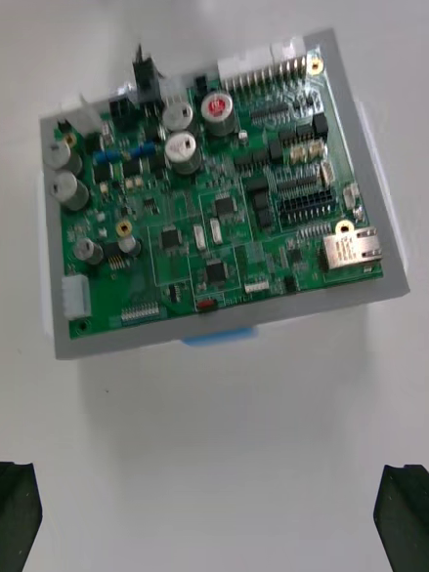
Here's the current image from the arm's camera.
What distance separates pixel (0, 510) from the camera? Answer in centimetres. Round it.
Roughly 8 centimetres.
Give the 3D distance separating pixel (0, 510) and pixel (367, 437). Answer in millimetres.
Roughly 291 millimetres.
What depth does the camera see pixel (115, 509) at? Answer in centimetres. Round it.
Roughly 33 centimetres.
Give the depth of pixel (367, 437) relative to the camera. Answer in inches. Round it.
Roughly 12 inches.
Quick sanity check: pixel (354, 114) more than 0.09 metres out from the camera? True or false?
True.
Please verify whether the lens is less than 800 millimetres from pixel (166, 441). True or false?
True.
